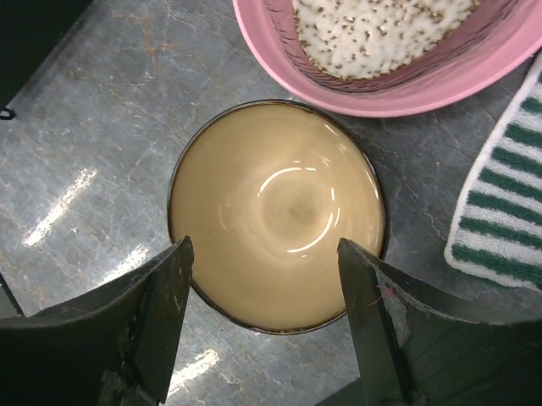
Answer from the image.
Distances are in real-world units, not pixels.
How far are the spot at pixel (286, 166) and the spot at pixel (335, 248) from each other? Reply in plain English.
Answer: I get 6.4 centimetres.
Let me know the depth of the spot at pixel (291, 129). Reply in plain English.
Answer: The camera is 18.9 centimetres from the spot at pixel (291, 129).
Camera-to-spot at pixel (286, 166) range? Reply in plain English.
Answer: About 22.7 centimetres.
